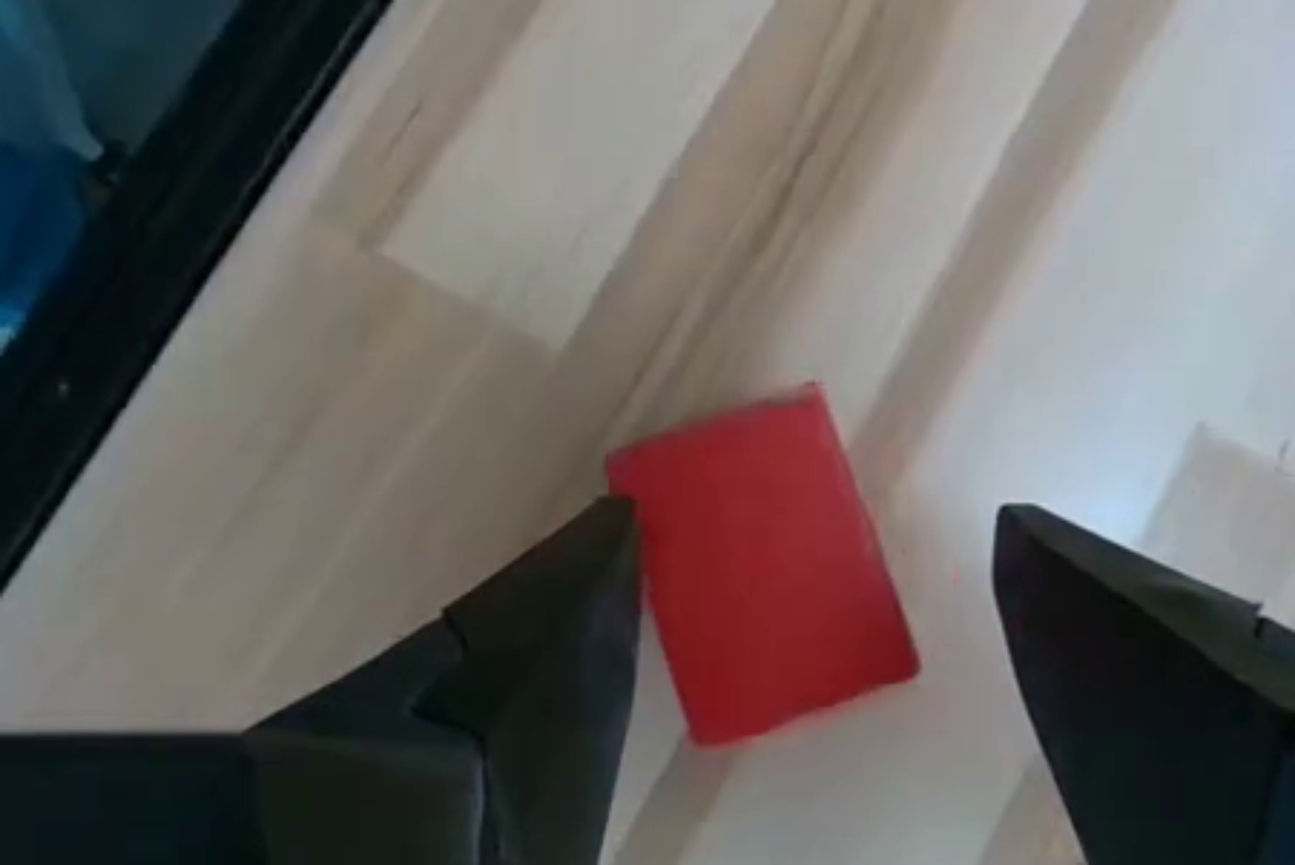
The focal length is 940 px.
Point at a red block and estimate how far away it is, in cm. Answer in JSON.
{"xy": [762, 561], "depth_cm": 11.6}
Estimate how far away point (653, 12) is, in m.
0.148
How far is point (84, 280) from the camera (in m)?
0.142
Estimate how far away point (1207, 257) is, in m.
0.139
